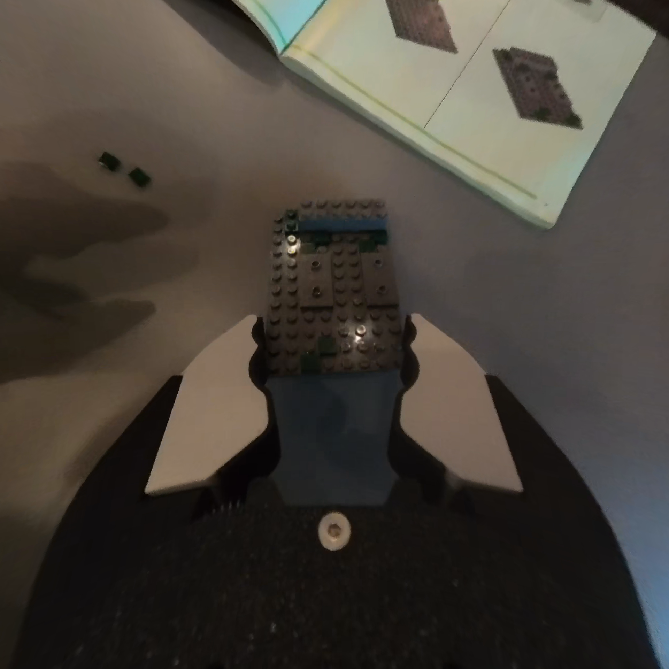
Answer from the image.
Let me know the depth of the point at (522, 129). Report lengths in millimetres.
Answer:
180 millimetres.
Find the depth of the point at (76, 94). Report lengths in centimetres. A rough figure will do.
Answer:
17 centimetres.
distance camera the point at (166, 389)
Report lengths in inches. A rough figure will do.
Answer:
3 inches.
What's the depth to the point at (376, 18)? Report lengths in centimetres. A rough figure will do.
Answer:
18 centimetres.
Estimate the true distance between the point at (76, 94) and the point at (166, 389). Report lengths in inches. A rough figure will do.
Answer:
8 inches.
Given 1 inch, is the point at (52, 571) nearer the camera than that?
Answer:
No.
